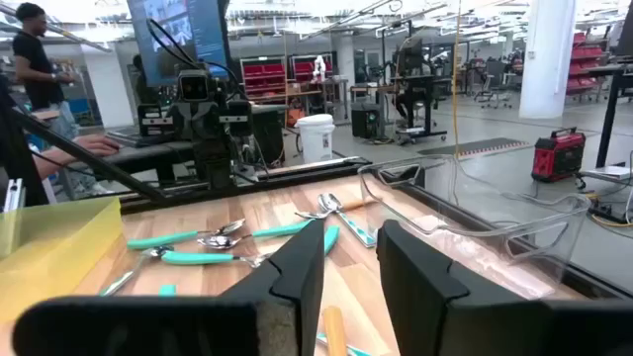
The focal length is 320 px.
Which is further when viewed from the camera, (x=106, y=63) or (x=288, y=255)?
(x=106, y=63)

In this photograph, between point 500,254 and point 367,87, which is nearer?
point 500,254

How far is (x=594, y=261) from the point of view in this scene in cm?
175.9

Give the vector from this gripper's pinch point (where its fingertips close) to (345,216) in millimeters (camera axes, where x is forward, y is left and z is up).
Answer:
(445, -33, -42)

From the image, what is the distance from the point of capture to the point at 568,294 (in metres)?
0.334

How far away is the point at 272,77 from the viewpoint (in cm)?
449.5

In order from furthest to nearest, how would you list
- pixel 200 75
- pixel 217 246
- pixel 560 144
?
pixel 560 144, pixel 200 75, pixel 217 246

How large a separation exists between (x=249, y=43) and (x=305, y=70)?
0.916 metres

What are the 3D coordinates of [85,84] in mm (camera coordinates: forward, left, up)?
(4108, 3040, 1244)

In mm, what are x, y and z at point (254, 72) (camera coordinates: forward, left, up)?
(4347, 892, 1466)

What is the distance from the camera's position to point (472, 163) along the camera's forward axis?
3501mm

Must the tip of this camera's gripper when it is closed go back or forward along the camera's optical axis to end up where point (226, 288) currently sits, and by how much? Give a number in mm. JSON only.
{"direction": "forward", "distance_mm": 274}

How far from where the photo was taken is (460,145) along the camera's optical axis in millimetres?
4037

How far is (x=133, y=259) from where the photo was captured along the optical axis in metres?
0.459

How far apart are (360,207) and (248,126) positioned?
0.248 metres

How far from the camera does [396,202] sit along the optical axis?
595mm

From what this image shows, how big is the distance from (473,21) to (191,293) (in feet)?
19.589

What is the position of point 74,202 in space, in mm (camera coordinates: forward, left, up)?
(584, 452, -40)

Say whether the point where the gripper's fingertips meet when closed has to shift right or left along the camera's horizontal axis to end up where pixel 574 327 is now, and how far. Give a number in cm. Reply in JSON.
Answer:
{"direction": "right", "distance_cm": 1.7}

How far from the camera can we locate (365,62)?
5230 mm

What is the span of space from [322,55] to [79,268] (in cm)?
510.9

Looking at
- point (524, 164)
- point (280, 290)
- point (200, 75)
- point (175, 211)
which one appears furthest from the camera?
point (524, 164)

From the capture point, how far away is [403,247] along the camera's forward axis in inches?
3.24

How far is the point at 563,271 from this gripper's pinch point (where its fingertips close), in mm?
371

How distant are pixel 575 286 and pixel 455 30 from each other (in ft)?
18.164

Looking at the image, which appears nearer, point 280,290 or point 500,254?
point 280,290

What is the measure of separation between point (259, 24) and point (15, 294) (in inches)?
197.92
